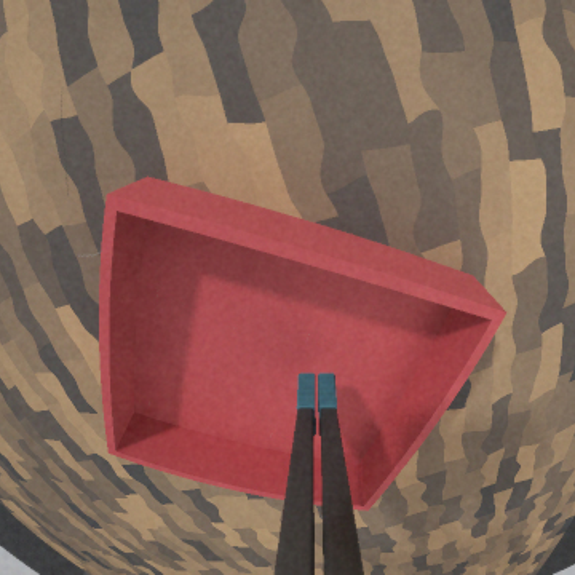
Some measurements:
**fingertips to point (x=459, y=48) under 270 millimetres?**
yep

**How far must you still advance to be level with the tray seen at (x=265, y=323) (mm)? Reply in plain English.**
Looks like 15 millimetres.

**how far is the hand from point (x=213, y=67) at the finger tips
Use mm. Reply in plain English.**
Estimated at 109 millimetres.

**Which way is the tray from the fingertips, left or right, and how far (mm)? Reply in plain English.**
18 millimetres left.

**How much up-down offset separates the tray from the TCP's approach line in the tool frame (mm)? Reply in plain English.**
Moving 17 millimetres up aligns it.

